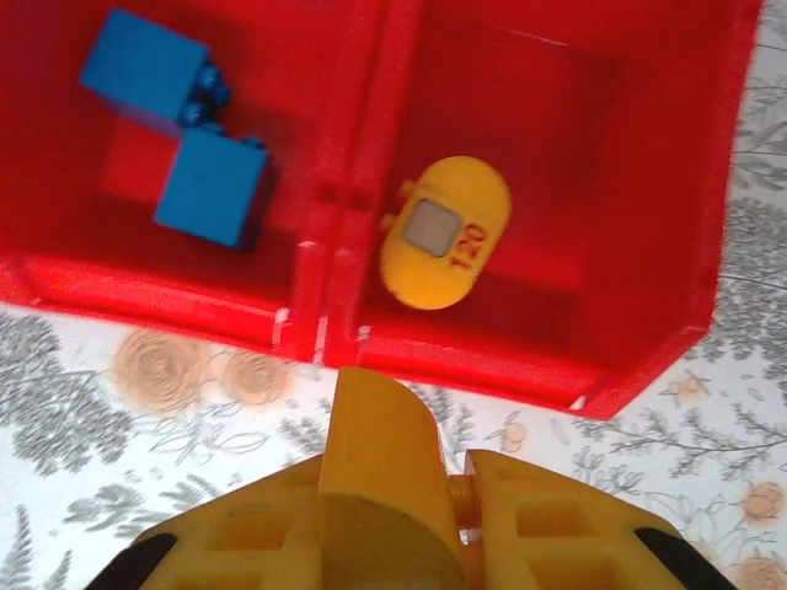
Query: Keeping the red tray at pixel (599, 103) where it is, which way must the blue brick at pixel (217, 171) be moved to reach it, right or left?
Result: right
Query: Is the blue brick at pixel (217, 171) more than 0.6 in in width?
Result: yes
